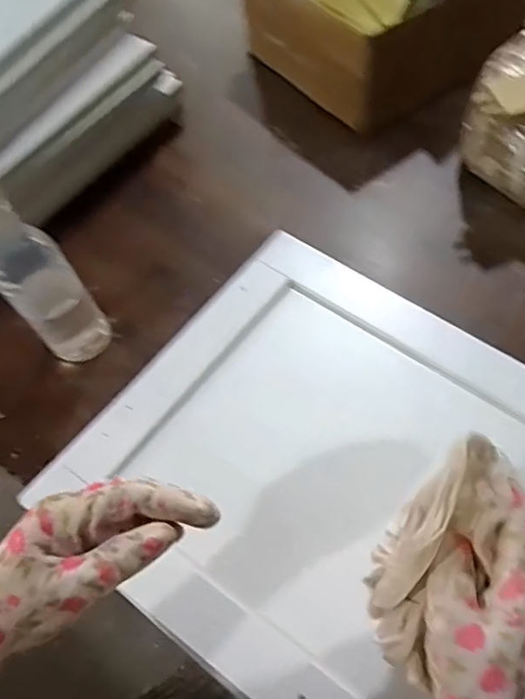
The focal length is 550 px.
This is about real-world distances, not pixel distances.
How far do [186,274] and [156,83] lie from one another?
0.240 metres

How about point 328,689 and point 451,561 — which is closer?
point 451,561

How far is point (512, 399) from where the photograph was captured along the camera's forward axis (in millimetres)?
479

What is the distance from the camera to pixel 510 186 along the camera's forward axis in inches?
24.59

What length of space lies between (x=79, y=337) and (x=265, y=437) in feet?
0.738

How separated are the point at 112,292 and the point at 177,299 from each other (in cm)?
6.9

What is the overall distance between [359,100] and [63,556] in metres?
0.599

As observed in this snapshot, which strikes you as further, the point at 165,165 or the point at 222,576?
the point at 165,165

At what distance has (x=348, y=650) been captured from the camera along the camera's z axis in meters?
0.368

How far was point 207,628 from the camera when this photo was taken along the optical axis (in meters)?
0.395

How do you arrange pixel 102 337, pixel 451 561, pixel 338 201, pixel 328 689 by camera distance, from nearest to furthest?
pixel 451 561 < pixel 328 689 < pixel 102 337 < pixel 338 201

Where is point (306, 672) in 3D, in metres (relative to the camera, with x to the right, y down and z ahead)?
(0.032, 0.231, 0.364)

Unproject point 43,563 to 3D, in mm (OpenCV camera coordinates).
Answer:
(-108, 108, 276)

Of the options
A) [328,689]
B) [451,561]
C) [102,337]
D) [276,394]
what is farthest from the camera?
[102,337]

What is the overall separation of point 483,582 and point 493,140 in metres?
0.507

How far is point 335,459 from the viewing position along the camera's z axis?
461 mm

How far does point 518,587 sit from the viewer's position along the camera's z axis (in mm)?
248

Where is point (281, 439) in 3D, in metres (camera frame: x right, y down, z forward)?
(0.018, 0.084, 0.494)

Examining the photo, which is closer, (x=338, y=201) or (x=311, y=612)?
(x=311, y=612)

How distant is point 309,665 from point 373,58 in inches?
24.19

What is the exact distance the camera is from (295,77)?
29.93 inches

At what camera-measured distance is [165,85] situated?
2.371 feet

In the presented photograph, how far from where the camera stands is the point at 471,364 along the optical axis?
50.5cm
